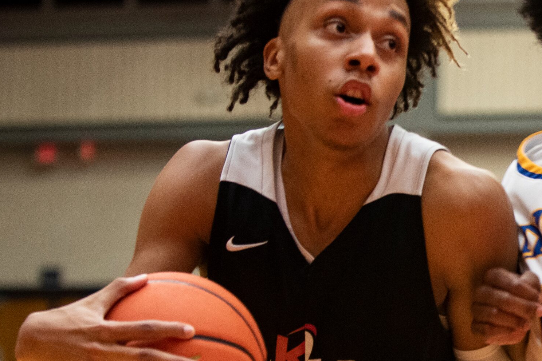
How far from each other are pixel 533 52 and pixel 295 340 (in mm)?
11649

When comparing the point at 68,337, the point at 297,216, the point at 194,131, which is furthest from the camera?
the point at 194,131

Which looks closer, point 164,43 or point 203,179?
point 203,179

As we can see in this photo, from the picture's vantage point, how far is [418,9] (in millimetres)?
3154

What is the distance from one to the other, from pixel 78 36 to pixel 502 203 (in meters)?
13.0

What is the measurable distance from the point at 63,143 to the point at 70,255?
155cm

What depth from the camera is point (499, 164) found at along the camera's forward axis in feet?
44.9

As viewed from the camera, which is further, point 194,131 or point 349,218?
point 194,131

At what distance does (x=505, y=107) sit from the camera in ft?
44.9

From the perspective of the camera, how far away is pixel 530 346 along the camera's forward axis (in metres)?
2.69

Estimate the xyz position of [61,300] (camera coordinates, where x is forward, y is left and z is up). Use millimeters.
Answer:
(15215, 2856, -1644)

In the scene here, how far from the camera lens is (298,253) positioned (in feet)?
9.54

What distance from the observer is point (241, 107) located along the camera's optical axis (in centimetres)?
1383

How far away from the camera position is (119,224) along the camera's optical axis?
15.0 metres

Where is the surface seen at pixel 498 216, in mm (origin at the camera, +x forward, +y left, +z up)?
(2762, -582, -92)

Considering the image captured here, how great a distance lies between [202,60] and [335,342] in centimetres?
1217

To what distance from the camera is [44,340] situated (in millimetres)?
2531

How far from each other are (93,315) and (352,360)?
0.72 m

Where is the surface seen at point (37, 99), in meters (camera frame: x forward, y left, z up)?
(15.26, 3.18, 1.11)

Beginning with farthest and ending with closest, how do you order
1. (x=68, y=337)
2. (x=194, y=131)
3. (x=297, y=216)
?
(x=194, y=131), (x=297, y=216), (x=68, y=337)

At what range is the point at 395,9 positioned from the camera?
288cm

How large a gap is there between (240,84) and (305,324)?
82 centimetres

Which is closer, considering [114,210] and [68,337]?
[68,337]
